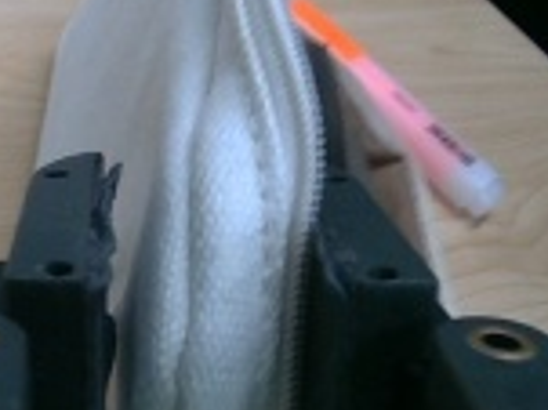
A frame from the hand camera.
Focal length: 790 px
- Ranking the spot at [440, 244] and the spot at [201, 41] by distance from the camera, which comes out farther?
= spot at [440, 244]
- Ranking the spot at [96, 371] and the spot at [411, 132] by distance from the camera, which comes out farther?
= spot at [411, 132]
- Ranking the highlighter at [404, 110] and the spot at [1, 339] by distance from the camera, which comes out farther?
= highlighter at [404, 110]
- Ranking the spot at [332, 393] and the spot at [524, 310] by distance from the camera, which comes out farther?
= spot at [524, 310]
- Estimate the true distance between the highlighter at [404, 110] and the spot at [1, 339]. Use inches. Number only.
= 11.0
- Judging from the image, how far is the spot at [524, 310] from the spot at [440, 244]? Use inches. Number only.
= 1.5
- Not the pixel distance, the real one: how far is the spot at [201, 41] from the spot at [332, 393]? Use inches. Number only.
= 1.9
